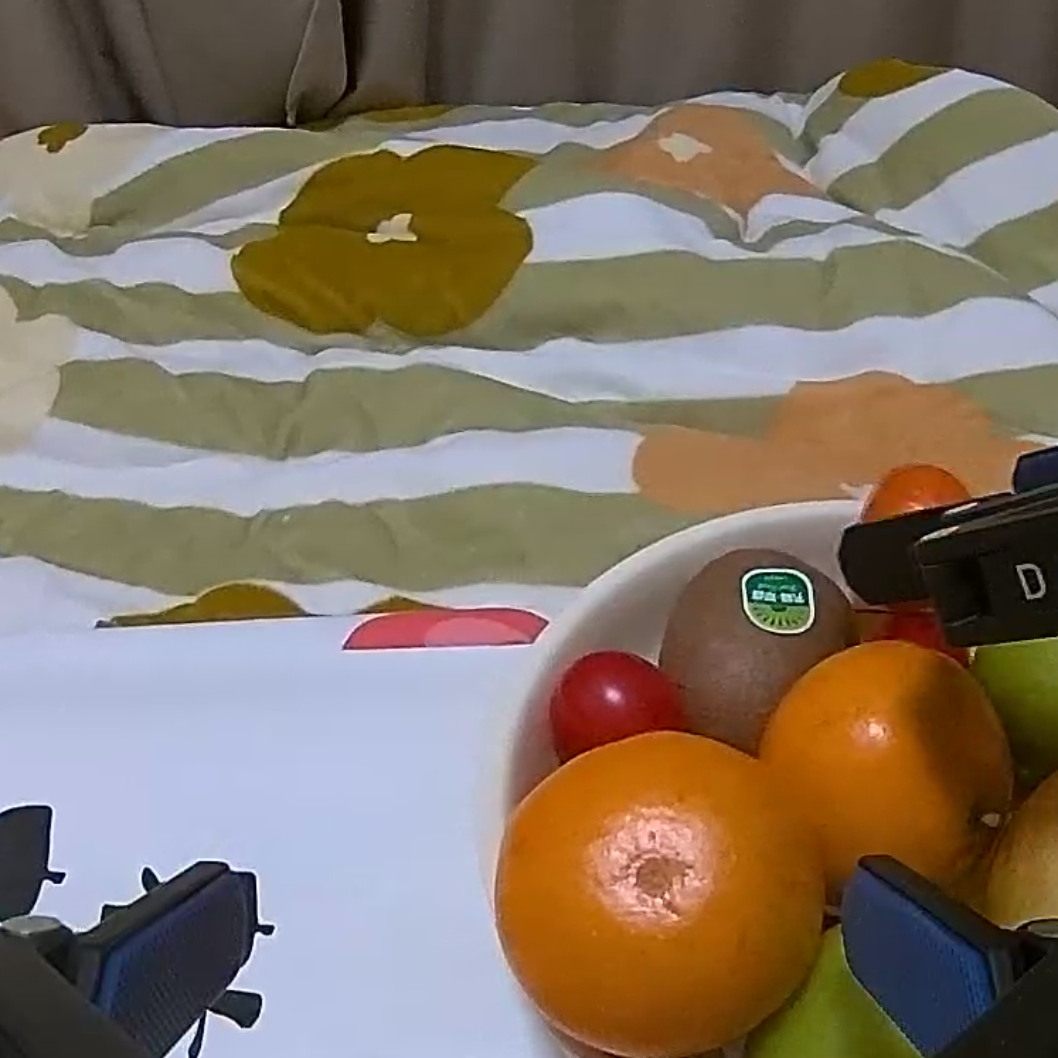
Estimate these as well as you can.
1. How wide does the big orange seen at 656,881 measure (inches)? A rough figure will do. Tell me briefly.
Close to 2in.
2. In the actual world, the flowered quilt seen at 105,377 is how far from the kiwi seen at 758,613 (inches)? A rough figure will do. Tell me briefly.
That's roughly 24in.
3. What's the range from the camera to the green apple seen at 829,1048 (inches)? A rough figure will do. Tell me briefly.
It's about 7in away.
